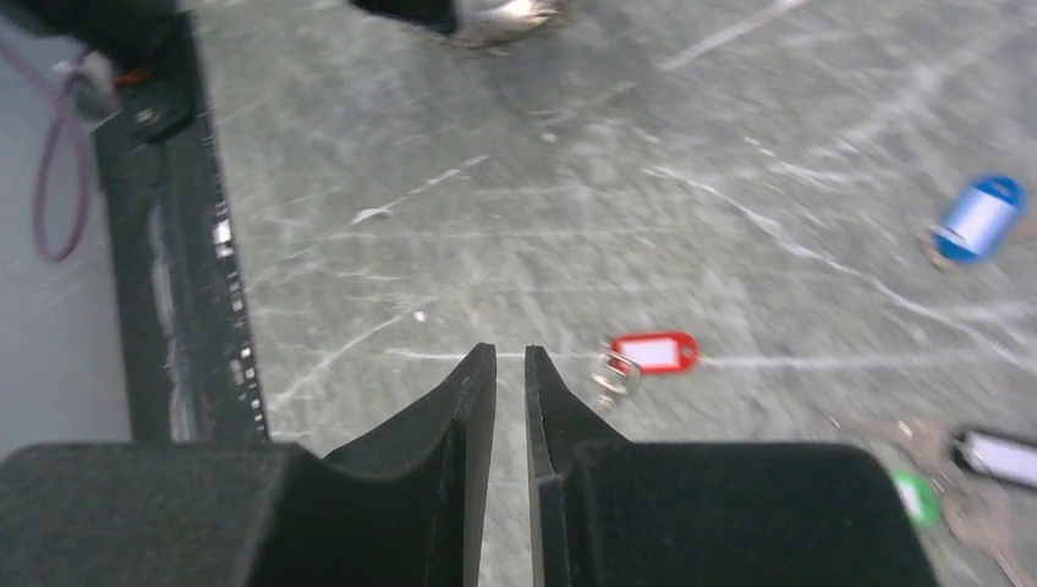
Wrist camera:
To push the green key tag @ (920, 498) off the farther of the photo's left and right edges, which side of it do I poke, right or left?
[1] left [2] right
2

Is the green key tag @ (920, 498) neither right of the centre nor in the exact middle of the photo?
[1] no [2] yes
1

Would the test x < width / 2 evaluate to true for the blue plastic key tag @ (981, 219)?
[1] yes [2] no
2

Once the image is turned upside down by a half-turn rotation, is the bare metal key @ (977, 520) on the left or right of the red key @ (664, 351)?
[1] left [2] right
1

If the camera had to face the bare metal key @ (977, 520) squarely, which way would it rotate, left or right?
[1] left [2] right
2

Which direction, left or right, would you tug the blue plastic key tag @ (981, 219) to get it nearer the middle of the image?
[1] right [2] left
2

